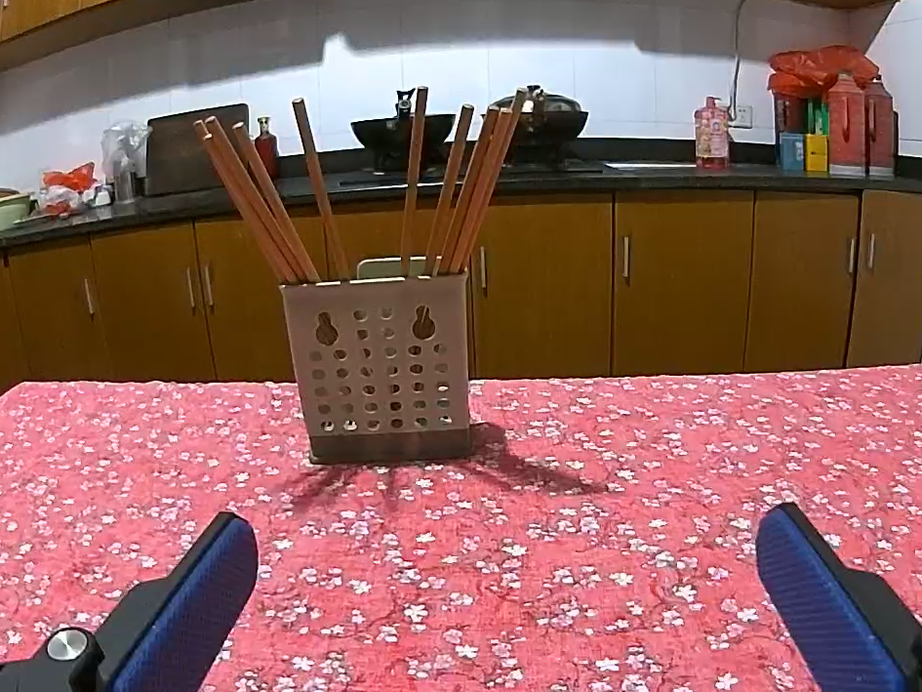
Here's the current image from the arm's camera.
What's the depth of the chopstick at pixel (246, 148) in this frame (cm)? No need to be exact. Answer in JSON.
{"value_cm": 33}

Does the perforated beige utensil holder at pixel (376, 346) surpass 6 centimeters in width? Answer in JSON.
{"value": true}

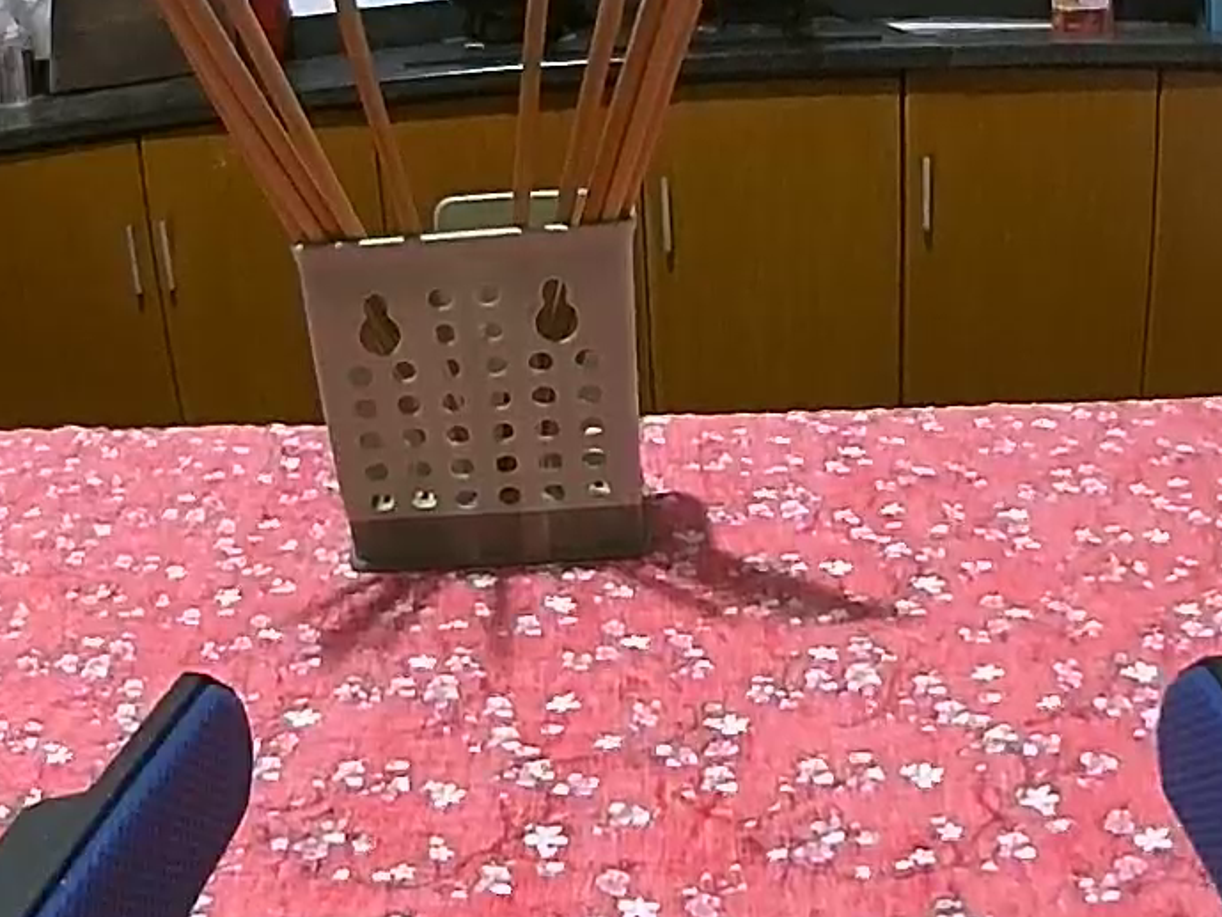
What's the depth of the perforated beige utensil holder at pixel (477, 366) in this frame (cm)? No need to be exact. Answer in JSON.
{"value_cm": 42}

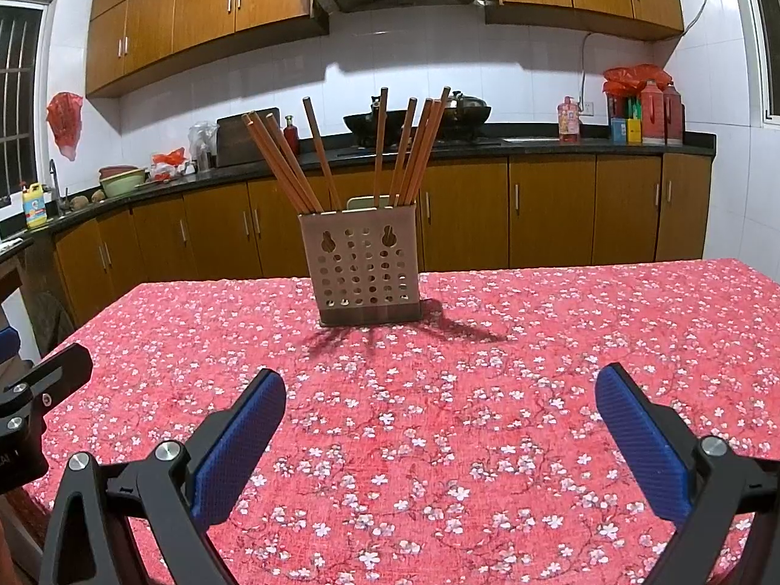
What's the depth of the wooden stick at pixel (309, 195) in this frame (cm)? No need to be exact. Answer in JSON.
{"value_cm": 38}

